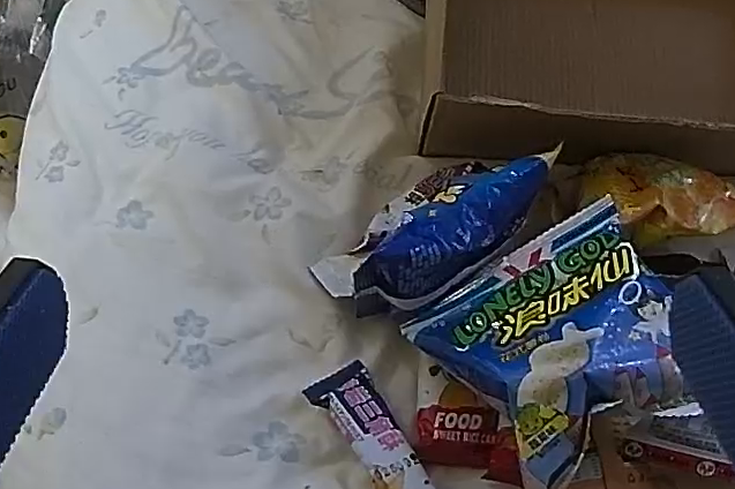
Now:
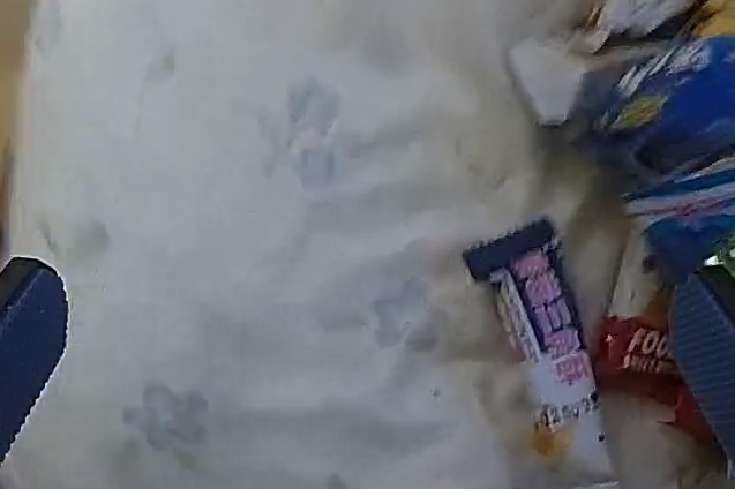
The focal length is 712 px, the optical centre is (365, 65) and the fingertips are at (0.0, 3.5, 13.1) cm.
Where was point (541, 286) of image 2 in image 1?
[356, 394]
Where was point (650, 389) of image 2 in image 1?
[464, 456]
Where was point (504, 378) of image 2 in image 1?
[355, 469]
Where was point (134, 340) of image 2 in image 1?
[89, 479]
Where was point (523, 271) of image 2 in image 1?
[342, 389]
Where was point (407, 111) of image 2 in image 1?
[253, 317]
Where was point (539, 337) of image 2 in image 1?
[361, 424]
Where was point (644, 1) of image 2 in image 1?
[395, 215]
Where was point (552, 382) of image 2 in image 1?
[376, 450]
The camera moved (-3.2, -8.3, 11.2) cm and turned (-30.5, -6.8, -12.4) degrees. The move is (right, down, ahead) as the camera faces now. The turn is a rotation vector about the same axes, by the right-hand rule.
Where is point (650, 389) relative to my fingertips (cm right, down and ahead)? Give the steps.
Same point in image 1: (464, 456)
Lens distortion: large, but it mostly cancels out here
With the camera's turn undone = (464, 456) rotated by (30.5, 6.8, 12.4) degrees = (496, 67)
Disparity in y = 67 - 389 = -322 px
Pixels from centre = 67 - 65 = 2 px
Depth = (focal length * move down - pixels from centre * move ahead) / disparity = (712 * (-8.3) - 2 * 11.2) / (-322) = (-5909.6 - 22.4) / (-322) = -5932 / (-322) = 18.4 cm
Right of the camera ≈ 8.5 cm
Down from the camera ≈ 9.6 cm
From the fingertips = (right, down, depth) - fingertips = (8.5, 9.6, 18.4) - (0.0, 3.5, 13.1) = (8.5, 6.1, 5.3) cm
Between the fingers? no
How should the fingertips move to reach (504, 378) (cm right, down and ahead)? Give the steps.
Same point in image 1: (355, 469)
Lens distortion: too large to triangulate
Depth by eye ≈ 19.7 cm
Right of the camera ≈ 4.2 cm
Down from the camera ≈ 9.4 cm
From the fingertips = (right, down, depth) - fingertips = (4.2, 9.4, 19.7) - (0.0, 3.5, 13.1) = (4.2, 5.9, 6.6) cm
Between the fingers? no
